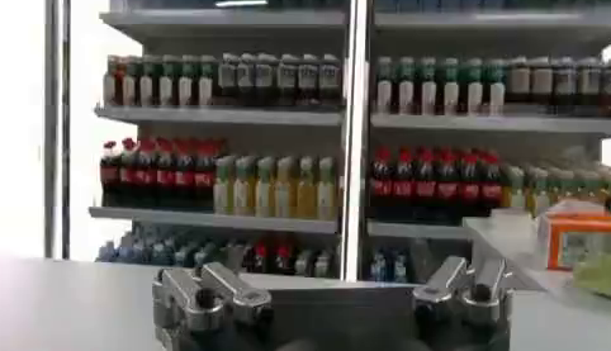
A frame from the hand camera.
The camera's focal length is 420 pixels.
Pixel (382, 113) appears at a camera distance of 139 cm.
From where the picture was taken, pixel (453, 67) is about 136 cm away.
In the comparison between pixel (429, 229) and pixel (3, 114), the closer to the camera is pixel (429, 229).
Pixel (53, 241) has a depth from the camera of 226 cm.
The nearer to the camera, of pixel (194, 0) and pixel (18, 213), is pixel (194, 0).
